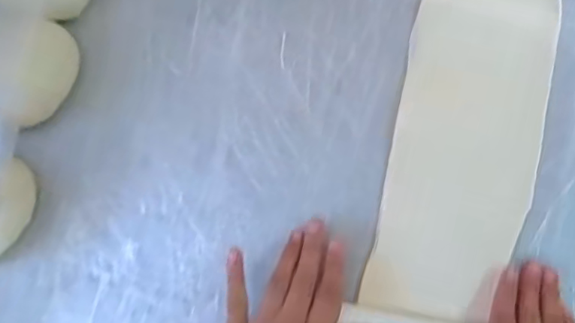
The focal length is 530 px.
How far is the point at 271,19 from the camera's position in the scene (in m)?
0.476

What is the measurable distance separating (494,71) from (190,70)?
0.263 metres

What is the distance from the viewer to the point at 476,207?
0.422 metres

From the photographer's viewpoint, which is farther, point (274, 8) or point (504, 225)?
point (274, 8)

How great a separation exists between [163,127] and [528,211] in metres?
0.312

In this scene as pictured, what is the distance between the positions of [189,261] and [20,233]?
0.136m

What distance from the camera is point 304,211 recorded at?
44.9cm

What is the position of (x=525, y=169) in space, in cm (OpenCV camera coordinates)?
(19.4, 0.7, 41.0)

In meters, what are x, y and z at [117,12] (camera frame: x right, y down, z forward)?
(-0.146, -0.133, 0.495)

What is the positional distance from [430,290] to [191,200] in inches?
8.22

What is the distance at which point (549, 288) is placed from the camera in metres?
0.385

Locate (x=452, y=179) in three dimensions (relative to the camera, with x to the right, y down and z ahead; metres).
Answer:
(0.137, 0.015, 0.428)

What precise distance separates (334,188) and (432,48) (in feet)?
0.477

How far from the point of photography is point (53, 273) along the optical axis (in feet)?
1.573

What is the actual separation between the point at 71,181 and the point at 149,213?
0.074 metres

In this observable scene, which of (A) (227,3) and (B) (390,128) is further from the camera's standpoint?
(A) (227,3)

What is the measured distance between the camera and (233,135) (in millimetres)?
468

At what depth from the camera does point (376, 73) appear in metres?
0.450

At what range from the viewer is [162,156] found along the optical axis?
0.475 metres

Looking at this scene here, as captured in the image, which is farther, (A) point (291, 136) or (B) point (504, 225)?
(A) point (291, 136)

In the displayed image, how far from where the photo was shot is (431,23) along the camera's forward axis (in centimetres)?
43.9
